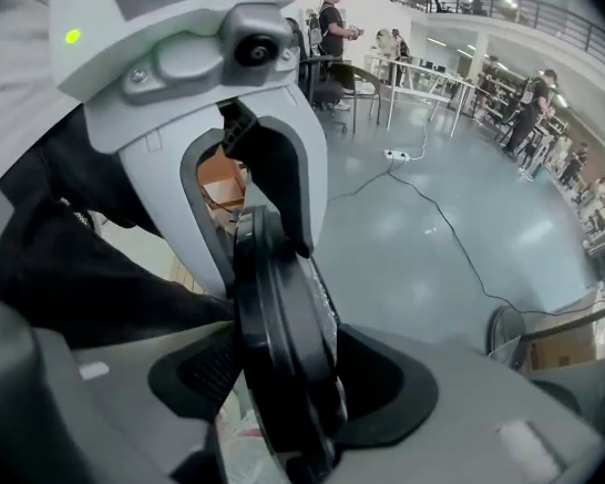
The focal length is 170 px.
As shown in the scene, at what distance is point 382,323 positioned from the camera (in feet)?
2.21

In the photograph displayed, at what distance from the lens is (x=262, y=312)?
0.09 m

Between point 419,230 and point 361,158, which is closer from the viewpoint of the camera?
point 419,230

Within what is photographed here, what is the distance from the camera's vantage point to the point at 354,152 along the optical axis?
1.34 meters

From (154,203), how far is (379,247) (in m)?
0.95

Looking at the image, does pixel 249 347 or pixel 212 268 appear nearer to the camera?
pixel 249 347

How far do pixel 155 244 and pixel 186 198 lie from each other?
2.07m

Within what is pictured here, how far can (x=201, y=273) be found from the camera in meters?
0.10

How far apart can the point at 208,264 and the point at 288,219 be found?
68mm

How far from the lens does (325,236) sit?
3.105ft

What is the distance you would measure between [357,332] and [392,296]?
816 millimetres

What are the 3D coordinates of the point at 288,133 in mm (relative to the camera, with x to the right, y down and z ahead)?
(-9, -77, 105)

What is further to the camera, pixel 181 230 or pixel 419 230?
pixel 419 230

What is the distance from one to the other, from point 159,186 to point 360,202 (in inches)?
43.60

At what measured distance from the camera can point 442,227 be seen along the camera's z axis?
89.1cm

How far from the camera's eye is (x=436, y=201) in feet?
3.29

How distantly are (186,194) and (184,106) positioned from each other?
0.05 meters

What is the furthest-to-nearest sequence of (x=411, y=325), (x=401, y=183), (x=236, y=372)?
(x=401, y=183) → (x=411, y=325) → (x=236, y=372)

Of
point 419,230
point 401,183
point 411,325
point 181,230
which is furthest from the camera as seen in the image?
point 401,183

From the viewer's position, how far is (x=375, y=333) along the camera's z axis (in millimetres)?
59

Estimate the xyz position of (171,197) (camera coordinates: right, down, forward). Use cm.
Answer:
(-7.4, -2.5, 7.7)

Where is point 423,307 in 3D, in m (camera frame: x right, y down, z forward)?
(0.584, 0.309, 0.680)

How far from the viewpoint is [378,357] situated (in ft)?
0.14
